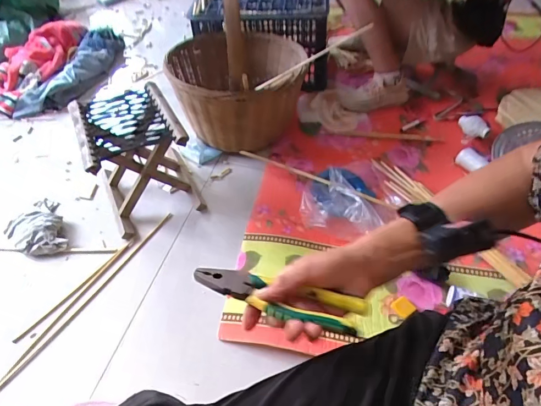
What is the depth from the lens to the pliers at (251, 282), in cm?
38.2
